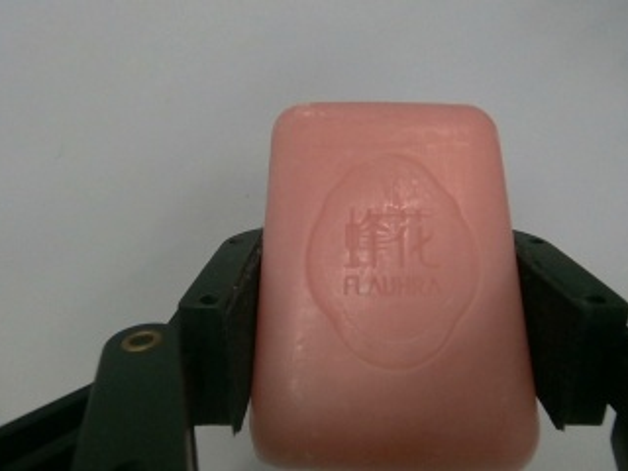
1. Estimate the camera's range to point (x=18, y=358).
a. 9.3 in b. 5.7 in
b
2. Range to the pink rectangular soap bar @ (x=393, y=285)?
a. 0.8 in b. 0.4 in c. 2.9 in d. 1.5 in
c
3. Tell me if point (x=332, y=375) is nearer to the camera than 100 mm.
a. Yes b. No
a
